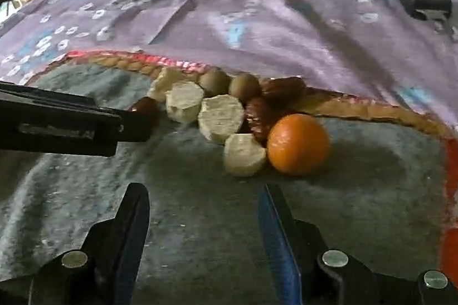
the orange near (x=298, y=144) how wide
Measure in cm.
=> approximately 3.4 centimeters
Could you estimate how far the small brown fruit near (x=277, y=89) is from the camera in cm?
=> approximately 22.2 centimeters
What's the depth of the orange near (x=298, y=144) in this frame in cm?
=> approximately 17.5 centimeters
